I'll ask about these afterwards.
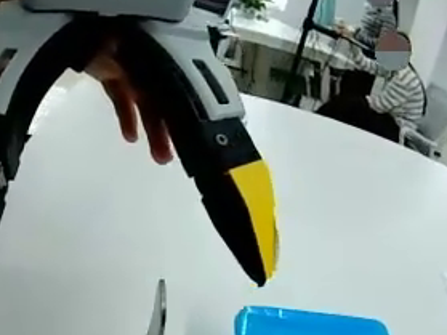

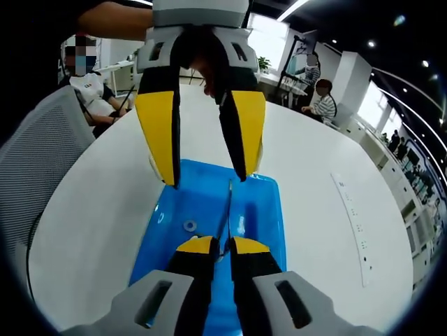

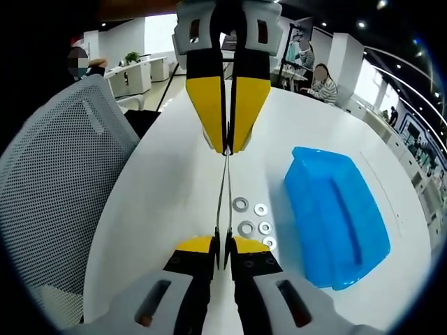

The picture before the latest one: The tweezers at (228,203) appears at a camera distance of 0.6 feet.
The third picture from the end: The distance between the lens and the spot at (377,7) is 5.5 feet.
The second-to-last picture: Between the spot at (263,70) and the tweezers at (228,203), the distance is 10.1 feet.
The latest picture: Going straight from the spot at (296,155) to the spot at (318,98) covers 6.8 feet.
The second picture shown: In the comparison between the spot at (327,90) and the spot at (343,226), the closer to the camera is the spot at (343,226).
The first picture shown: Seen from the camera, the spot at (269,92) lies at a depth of 9.1 feet.
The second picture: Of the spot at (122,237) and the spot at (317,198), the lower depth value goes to the spot at (122,237).
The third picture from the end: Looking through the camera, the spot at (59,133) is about 1.4 feet away.
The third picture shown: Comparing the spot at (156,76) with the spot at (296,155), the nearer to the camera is the spot at (296,155).
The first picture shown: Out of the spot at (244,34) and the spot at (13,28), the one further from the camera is the spot at (244,34).
